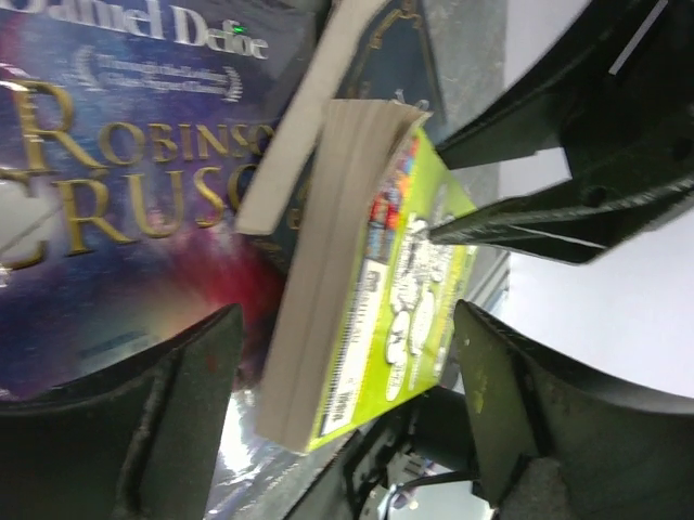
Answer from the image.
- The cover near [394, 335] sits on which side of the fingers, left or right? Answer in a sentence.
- Measured against the claw, the cover near [394, 335] lies right.
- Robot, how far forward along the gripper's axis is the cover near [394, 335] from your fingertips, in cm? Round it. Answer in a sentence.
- Measured along the approach axis, the fingertips are short of the cover near [394, 335] by 2 centimeters.
